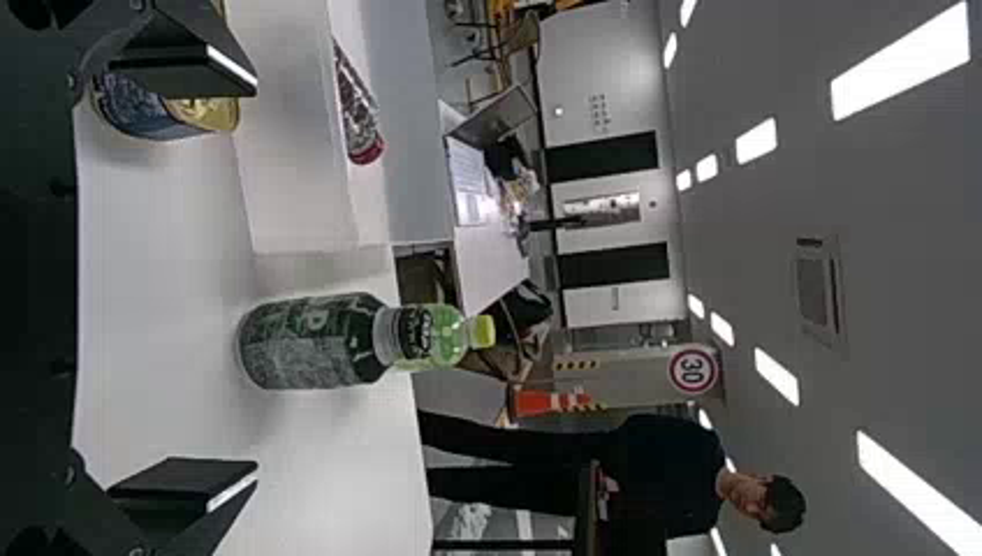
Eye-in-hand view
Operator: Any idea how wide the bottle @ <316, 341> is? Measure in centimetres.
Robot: about 6.4 centimetres
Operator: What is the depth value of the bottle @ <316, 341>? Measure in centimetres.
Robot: about 34.9 centimetres
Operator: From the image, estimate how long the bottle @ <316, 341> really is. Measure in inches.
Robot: about 8.5 inches
